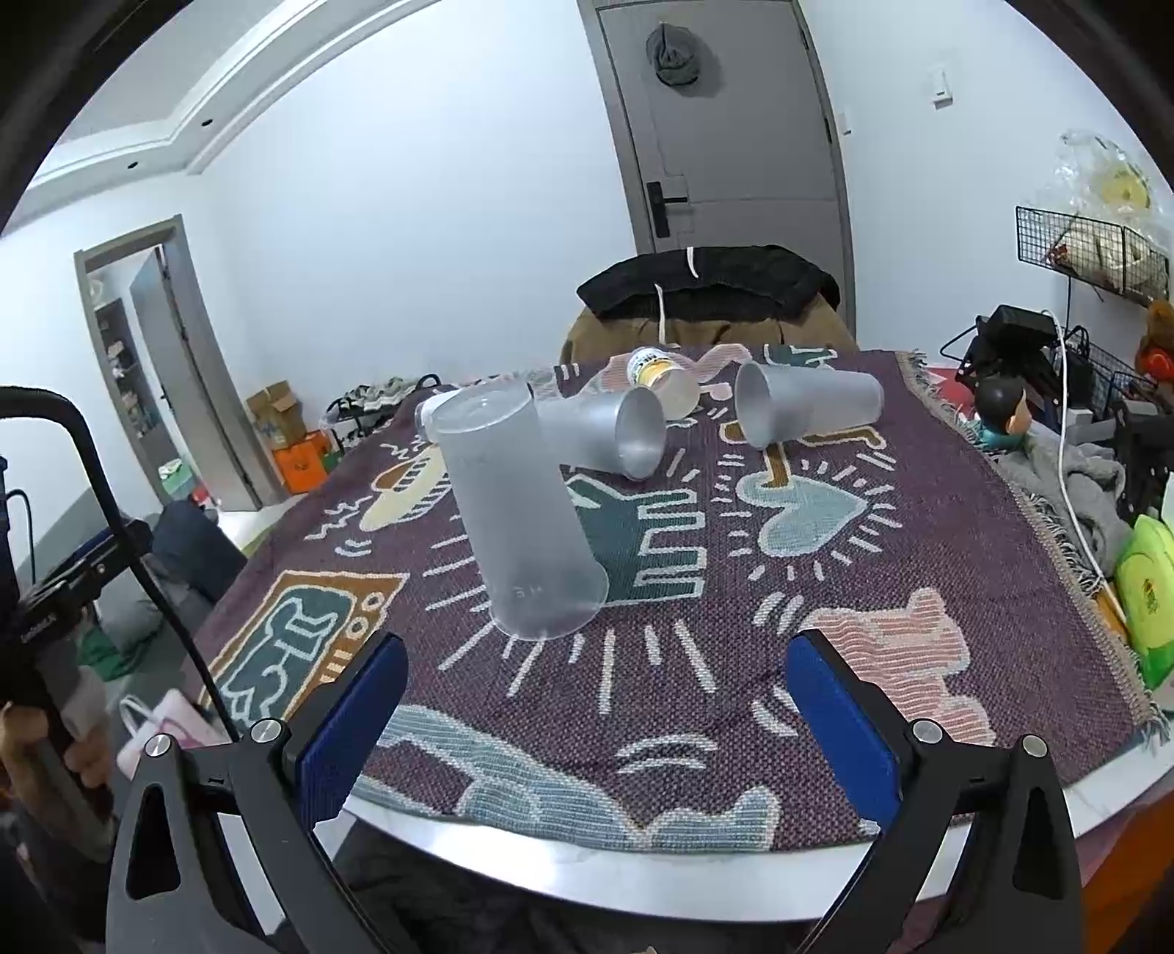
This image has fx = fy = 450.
Please work out how wide the frosted translucent cup at column 544, row 577 is.

66 mm

What is the distance between the camera and the frosted translucent cup at column 544, row 577?

275 mm

